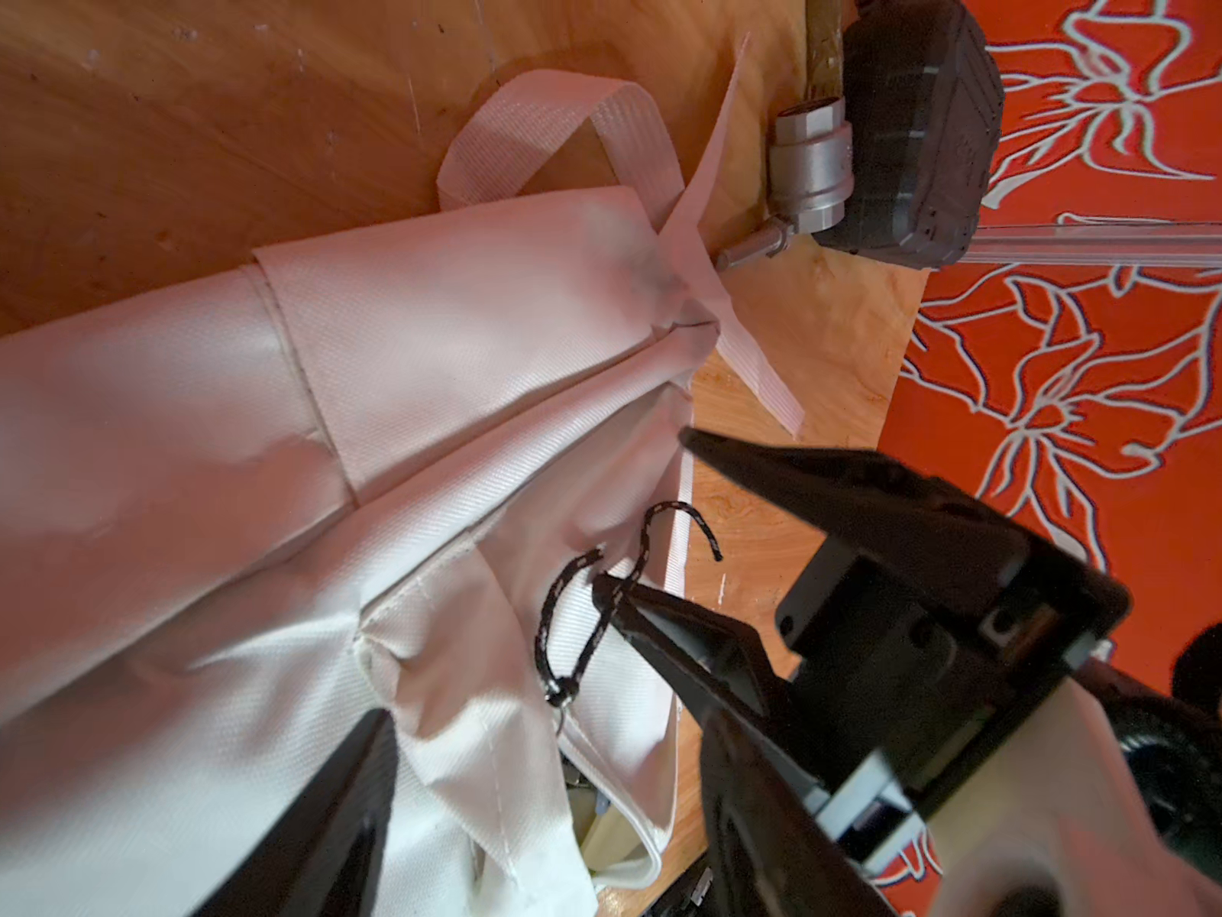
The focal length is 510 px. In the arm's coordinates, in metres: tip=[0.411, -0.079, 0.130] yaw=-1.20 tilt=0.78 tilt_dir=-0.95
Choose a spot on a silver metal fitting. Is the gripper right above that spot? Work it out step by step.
Silver metal fitting: at (809, 174)
Where the gripper would land: (394, 610)
Gap right in the picture ≈ 0.288 m
Gap up in the picture ≈ 0.130 m
Picture right, in the arm's axes = (cos(yaw), sin(yaw)) = (cos(-1.20), sin(-1.20)) = (0.362, -0.932)
Picture up, in the arm's axes = (-sin(yaw), cos(yaw)) = (0.932, 0.362)
Move = gap right × picture right + gap up × picture up = 0.288 × (0.362, -0.932) + 0.130 × (0.932, 0.362) = (0.225, -0.221) m
Target = tip + move = (0.411, -0.079) + (0.225, -0.221) = (0.636, -0.300) m
Distance to move = √(0.225² + (-0.221)²) = 0.315 m
Lined up (within 0.02 m)? 0.315 ≥ 0.02, so no
